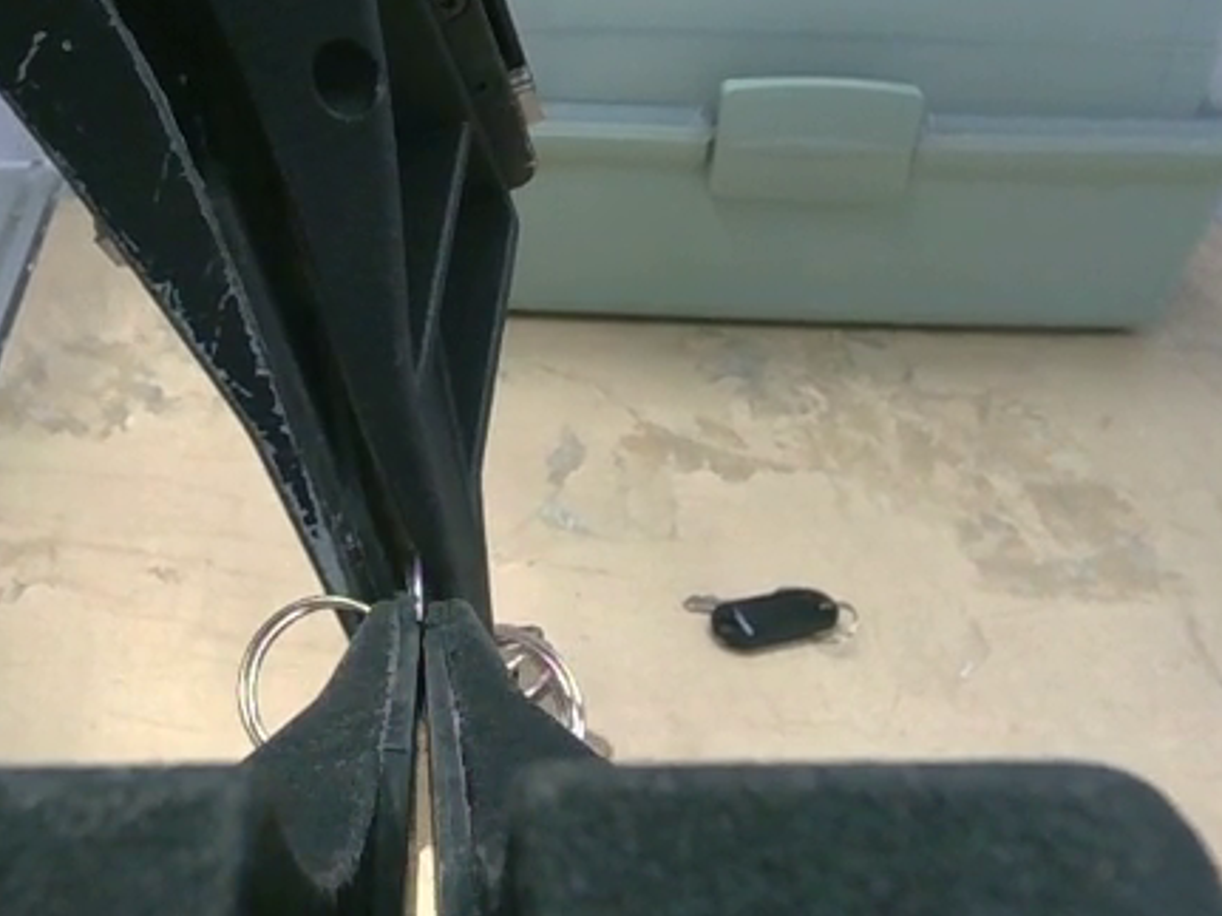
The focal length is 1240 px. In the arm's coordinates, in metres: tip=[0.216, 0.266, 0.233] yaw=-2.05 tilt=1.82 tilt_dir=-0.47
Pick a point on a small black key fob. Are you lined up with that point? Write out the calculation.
Small black key fob: pixel (769, 619)
Spot straight below the gripper: below the picture
Gap right in the picture ≈ 0.129 m
Gap up in the picture ≈ 0.214 m
Picture right, in the arm's axes = (cos(yaw), sin(yaw)) = (cos(-2.05), sin(-2.05)) = (-0.461, -0.887)
Picture up, in the arm's axes = (-sin(yaw), cos(yaw)) = (0.887, -0.461)
Move = gap right × picture right + gap up × picture up = 0.129 × (-0.461, -0.887) + 0.214 × (0.887, -0.461) = (0.130, -0.213) m
Target = tip + move = (0.216, 0.266) + (0.130, -0.213) = (0.346, 0.053) m
Length of the move = √(0.130² + (-0.213)²) = 0.250 m
Lined up (within 0.02 m)? 0.250 ≥ 0.02, so no
